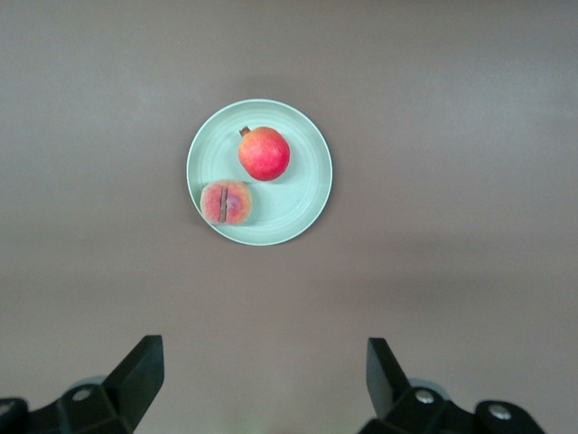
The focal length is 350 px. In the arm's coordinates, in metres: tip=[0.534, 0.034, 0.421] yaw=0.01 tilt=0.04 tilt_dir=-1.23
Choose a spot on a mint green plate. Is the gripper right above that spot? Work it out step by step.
Mint green plate: pixel (290, 202)
Going straight down, the gripper lands at: (278, 215)
Error right in the picture ≈ 0.019 m
Error up in the picture ≈ 0.020 m
Picture right, in the arm's axes = (cos(yaw), sin(yaw)) = (cos(0.01), sin(0.01)) = (1.000, 0.010)
Picture up, in the arm's axes = (-sin(yaw), cos(yaw)) = (-0.010, 1.000)
Move = error right * picture right + error up * picture up = 0.019 * (1.000, 0.010) + 0.020 * (-0.010, 1.000) = (0.019, 0.020) m
Target = tip + move = (0.534, 0.034) + (0.019, 0.020) = (0.553, 0.054) m
Distance to move = sqrt(0.019^2 + 0.020^2) = 0.028 m
Lined up (within 0.02 m)? 0.028 >= 0.02, so no
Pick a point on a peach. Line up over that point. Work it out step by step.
Peach: pixel (226, 199)
Going straight down, the gripper lands at: (278, 215)
Error right in the picture ≈ -0.075 m
Error up in the picture ≈ 0.034 m
Picture right, in the arm's axes = (cos(yaw), sin(yaw)) = (cos(0.01), sin(0.01)) = (1.000, 0.010)
Picture up, in the arm's axes = (-sin(yaw), cos(yaw)) = (-0.010, 1.000)
Move = error right * picture right + error up * picture up = -0.075 * (1.000, 0.010) + 0.034 * (-0.010, 1.000) = (-0.075, 0.033) m
Target = tip + move = (0.534, 0.034) + (-0.075, 0.033) = (0.459, 0.067) m
Distance to move = sqrt((-0.075)^2 + 0.033^2) = 0.082 m
Lined up before moving (within 0.02 m)? 0.082 >= 0.02, so no
